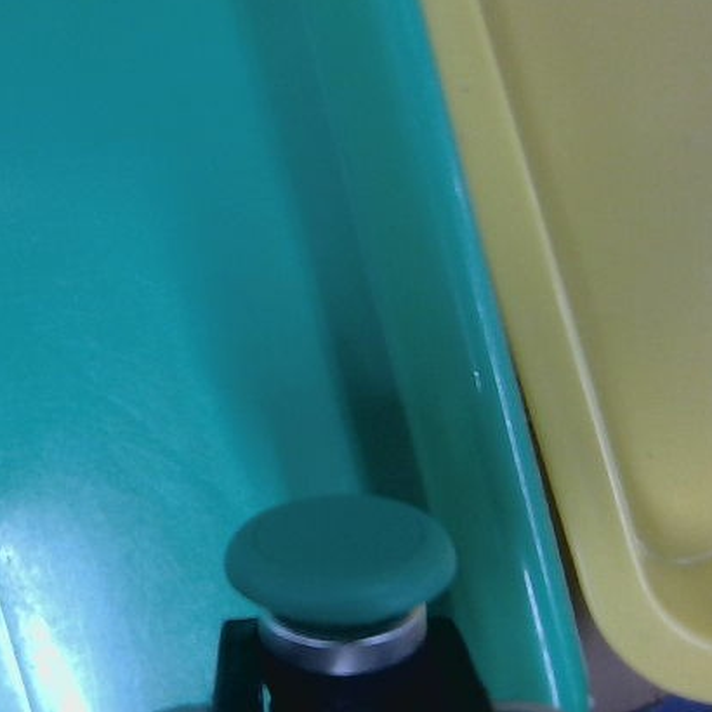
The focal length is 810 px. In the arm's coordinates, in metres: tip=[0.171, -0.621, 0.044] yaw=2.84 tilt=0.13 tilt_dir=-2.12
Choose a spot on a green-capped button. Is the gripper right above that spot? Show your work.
Green-capped button: at (341, 563)
Spot straight below the gripper: (337, 669)
Offset right in the image ~ -0.001 m
Offset up in the image ~ 0.026 m
Image right, in the arm's axes = (cos(yaw), sin(yaw)) = (cos(2.84), sin(2.84)) = (-0.955, 0.297)
Image up, in the arm's axes = (-sin(yaw), cos(yaw)) = (-0.297, -0.955)
Move = offset right * image right + offset up * image up = -0.001 * (-0.955, 0.297) + 0.026 * (-0.297, -0.955) = (-0.007, -0.025) m
Target = tip + move = (0.171, -0.621) + (-0.007, -0.025) = (0.164, -0.646) m
Length of the move = sqrt((-0.007)**2 + (-0.025)**2) = 0.026 m
Lined up (within 0.02 m)? 0.026 >= 0.02, so no
